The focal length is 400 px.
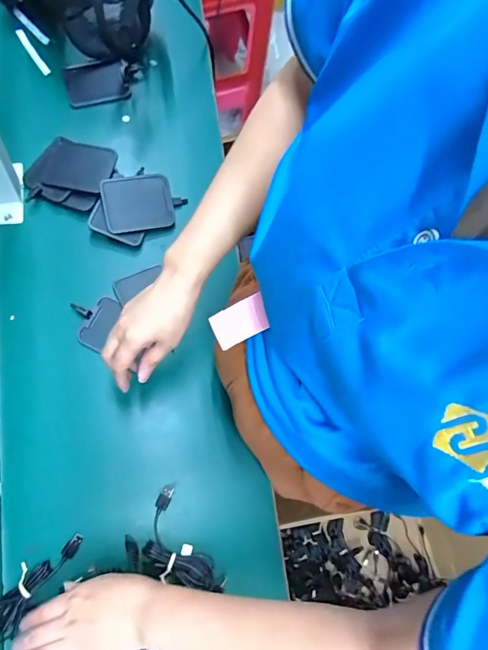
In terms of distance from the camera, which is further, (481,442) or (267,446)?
(267,446)

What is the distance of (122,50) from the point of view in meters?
0.72

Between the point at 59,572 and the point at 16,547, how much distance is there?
0.06 metres

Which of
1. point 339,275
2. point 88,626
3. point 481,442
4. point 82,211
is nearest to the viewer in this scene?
point 481,442

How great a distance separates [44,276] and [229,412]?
1.071 feet

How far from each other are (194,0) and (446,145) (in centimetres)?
94.2

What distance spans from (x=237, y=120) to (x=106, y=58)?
3.748 feet

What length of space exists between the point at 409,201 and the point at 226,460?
42.7 cm

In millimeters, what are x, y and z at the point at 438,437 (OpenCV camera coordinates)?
(85, 56, 201)

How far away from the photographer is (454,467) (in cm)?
19.6

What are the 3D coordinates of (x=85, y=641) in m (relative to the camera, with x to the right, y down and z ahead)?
(-0.139, 0.281, 0.289)

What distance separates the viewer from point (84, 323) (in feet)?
1.75

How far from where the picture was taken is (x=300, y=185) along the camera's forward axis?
0.830 feet

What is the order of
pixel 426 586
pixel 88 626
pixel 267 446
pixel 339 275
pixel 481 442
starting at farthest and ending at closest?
1. pixel 426 586
2. pixel 267 446
3. pixel 88 626
4. pixel 339 275
5. pixel 481 442

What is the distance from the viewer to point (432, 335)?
0.20 m

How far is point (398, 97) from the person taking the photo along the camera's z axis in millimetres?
204

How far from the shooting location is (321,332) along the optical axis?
24.9 cm

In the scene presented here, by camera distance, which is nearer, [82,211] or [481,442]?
[481,442]

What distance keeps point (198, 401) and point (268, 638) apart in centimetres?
33.5

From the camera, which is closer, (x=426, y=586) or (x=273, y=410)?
(x=273, y=410)

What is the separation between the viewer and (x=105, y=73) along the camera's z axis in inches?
27.52

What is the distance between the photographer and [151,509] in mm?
476

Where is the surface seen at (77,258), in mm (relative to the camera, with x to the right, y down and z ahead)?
(-248, -89, 568)
